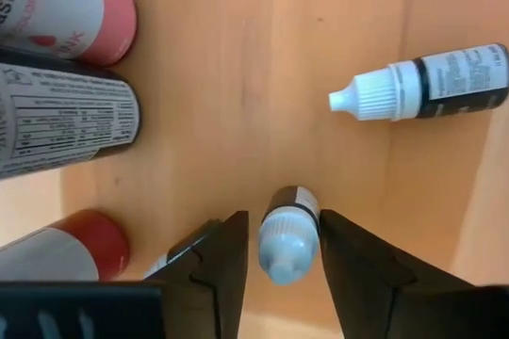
Q1. What is the current distance between the fingertips and the pale cap? In cm, please.
A1. My estimate: 2.8 cm.

